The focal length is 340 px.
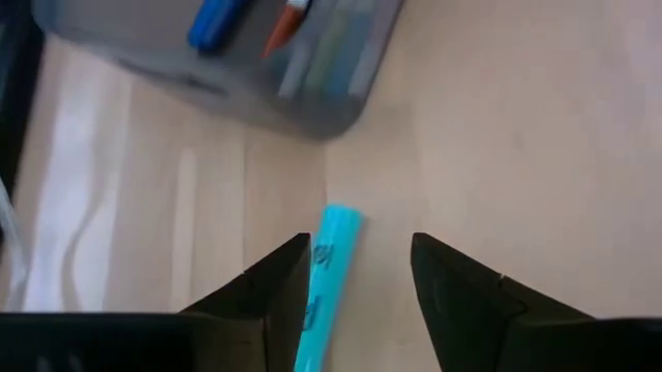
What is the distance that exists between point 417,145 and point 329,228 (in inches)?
2.27

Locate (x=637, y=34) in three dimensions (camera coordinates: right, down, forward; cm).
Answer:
(13.0, -6.6, 14.2)

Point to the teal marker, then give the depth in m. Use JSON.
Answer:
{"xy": [325, 284], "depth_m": 0.143}

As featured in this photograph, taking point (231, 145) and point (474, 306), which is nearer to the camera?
point (474, 306)

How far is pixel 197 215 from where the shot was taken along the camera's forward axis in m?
0.187

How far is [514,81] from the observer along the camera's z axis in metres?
0.153

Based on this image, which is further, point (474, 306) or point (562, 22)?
point (562, 22)

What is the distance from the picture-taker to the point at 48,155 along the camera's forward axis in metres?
0.240

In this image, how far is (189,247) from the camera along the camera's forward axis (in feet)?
0.602

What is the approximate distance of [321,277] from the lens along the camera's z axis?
143 mm

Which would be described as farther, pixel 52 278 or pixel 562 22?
pixel 52 278

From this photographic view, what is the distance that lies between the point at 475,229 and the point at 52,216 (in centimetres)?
26.2

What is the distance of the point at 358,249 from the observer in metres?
0.155

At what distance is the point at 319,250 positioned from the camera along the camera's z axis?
146 millimetres

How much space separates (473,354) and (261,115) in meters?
0.159

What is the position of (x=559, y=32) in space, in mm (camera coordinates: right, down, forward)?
(103, -72, 152)

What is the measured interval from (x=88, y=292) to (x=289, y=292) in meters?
0.190

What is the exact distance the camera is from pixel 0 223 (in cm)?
23.6
